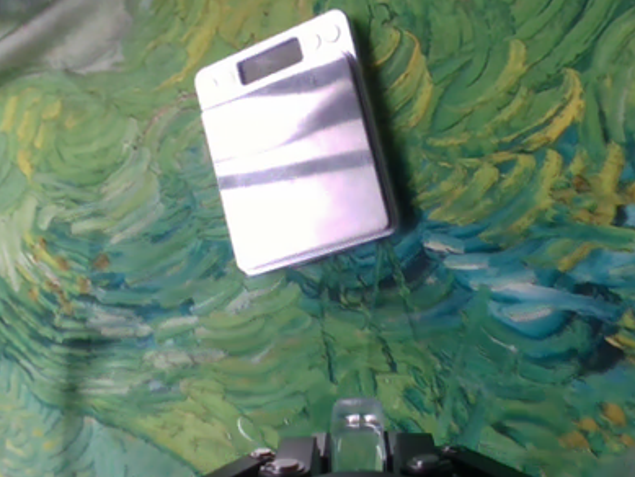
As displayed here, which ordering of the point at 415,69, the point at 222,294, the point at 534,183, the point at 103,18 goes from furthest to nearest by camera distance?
the point at 103,18, the point at 222,294, the point at 415,69, the point at 534,183

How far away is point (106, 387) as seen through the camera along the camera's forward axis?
0.503 metres

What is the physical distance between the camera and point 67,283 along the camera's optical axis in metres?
0.518

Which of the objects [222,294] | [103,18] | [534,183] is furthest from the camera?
[103,18]

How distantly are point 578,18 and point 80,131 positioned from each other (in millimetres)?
327

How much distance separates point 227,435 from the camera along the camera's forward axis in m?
0.458

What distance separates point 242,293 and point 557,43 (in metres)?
0.227

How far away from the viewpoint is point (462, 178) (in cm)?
37.9

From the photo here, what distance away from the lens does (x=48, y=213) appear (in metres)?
0.526

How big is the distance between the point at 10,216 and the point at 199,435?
8.43 inches

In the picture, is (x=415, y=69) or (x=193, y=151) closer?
(x=415, y=69)

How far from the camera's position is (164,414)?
0.481m

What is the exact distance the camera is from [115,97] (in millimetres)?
493

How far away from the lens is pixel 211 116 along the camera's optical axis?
43.9 centimetres

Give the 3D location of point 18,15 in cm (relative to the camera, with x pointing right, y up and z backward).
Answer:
(-19.8, 14.8, -50.9)

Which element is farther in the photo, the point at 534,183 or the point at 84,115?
the point at 84,115

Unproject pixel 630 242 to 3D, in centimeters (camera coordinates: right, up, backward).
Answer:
(14.8, -0.2, -33.9)

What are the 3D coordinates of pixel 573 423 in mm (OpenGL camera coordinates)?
(126, -91, -356)

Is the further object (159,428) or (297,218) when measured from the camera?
(159,428)

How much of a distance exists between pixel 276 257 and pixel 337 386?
81 millimetres

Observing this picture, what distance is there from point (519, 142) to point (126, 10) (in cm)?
27.0

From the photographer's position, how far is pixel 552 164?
0.356 metres

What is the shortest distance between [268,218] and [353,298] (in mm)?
66
